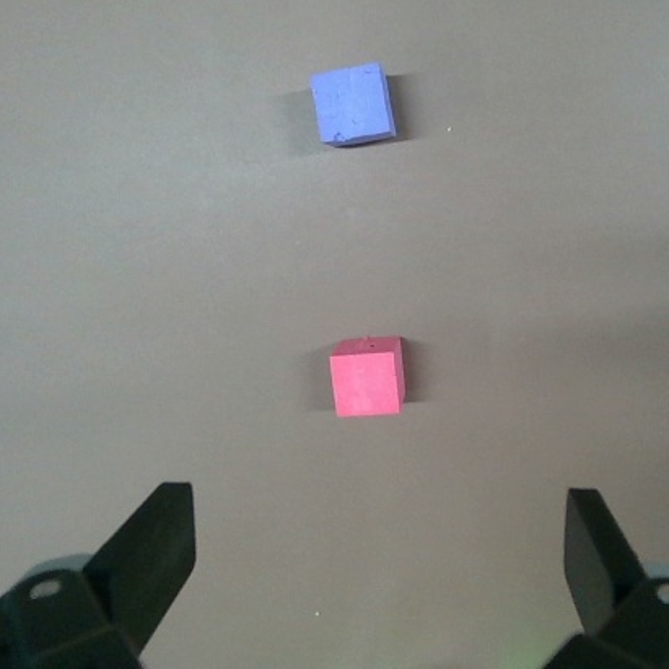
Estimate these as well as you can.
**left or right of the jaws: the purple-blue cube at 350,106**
Should be left.

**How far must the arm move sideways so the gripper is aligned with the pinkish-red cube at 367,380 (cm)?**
3.9 centimeters to the left, roughly.

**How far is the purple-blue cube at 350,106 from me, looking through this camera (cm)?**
Its depth is about 53.9 centimeters.

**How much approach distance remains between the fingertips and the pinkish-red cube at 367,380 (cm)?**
40.5 centimeters from the fingertips.

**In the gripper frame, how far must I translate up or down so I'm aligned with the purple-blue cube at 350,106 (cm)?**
Roughly 18.1 centimeters up.

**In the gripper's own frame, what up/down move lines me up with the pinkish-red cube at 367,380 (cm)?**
Move the gripper 5.9 centimeters down.

